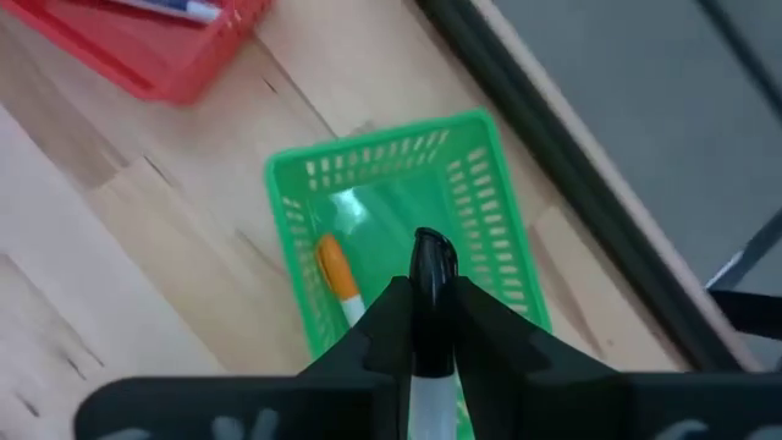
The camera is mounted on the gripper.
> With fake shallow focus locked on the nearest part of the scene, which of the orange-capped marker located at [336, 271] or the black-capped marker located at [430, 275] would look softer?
the orange-capped marker
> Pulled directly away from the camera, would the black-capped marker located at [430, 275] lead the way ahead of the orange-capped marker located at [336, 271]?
no
